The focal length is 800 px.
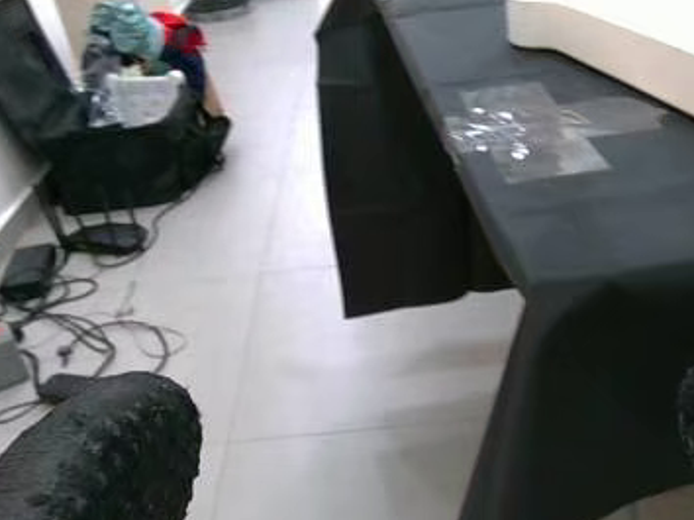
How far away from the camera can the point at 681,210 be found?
0.358 metres

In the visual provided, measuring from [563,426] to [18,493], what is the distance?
29.2cm

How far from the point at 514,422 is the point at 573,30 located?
33.0 centimetres

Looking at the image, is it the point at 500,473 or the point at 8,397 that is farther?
the point at 8,397

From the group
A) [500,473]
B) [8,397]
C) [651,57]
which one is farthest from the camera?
[8,397]

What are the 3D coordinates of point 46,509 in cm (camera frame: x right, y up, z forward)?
(-2.5, -2.1, 6.7)

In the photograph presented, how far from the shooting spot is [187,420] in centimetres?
9.8

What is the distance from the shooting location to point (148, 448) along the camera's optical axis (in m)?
0.086

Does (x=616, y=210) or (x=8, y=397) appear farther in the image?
(x=8, y=397)

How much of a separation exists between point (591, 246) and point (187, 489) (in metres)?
0.273

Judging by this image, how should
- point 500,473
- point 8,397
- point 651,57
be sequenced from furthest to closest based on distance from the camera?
point 8,397 → point 651,57 → point 500,473

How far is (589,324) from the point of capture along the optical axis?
317 mm

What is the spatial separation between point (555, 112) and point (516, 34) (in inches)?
5.99

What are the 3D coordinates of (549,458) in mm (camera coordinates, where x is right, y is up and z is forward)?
(87, -85, 337)

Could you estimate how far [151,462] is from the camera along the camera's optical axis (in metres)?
0.086

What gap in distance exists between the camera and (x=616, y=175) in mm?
397

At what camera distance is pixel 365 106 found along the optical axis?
3.528 feet

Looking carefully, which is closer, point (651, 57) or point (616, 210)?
point (616, 210)

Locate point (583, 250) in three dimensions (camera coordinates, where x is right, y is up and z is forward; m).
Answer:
(0.101, 0.004, 0.339)

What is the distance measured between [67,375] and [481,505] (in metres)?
1.243

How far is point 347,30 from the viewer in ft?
3.463

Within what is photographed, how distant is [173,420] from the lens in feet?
0.308

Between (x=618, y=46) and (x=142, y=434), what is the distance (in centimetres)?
49.3
